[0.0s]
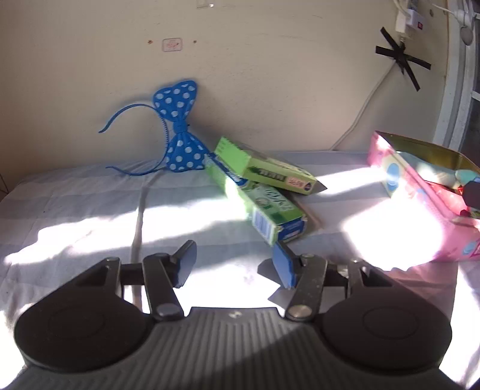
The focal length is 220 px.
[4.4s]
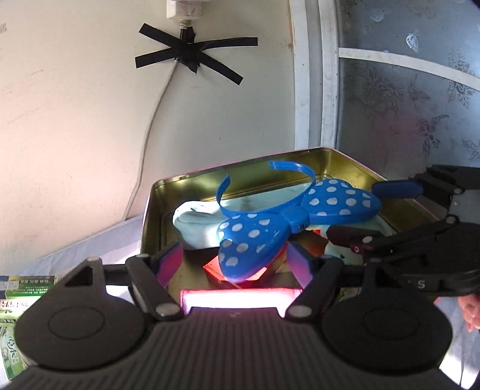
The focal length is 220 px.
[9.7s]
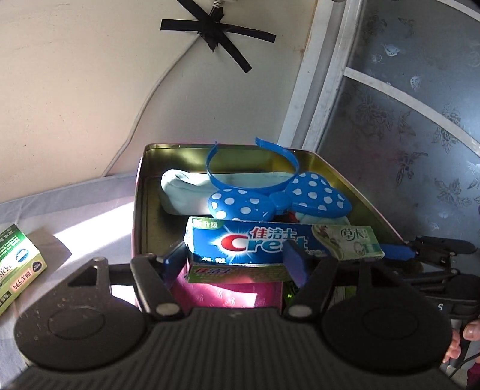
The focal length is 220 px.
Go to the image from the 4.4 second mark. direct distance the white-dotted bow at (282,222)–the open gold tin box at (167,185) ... 20.0 centimeters
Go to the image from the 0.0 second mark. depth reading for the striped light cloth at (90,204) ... 28.9 centimeters
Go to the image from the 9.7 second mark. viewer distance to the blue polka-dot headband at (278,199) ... 23.6 centimeters
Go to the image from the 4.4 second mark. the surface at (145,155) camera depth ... 34.7 centimeters
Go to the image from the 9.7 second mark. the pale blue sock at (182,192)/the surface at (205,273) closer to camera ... the surface at (205,273)
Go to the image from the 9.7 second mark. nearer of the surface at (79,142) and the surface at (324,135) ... the surface at (79,142)
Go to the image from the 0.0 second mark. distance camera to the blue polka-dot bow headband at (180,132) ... 36.3 centimeters
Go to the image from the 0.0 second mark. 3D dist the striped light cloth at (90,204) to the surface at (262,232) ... 25.4 centimeters
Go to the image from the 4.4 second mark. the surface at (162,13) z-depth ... 25.4 centimeters
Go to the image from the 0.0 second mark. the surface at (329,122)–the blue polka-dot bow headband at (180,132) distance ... 30.8 centimeters
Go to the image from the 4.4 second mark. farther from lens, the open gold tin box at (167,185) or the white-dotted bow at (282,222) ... the open gold tin box
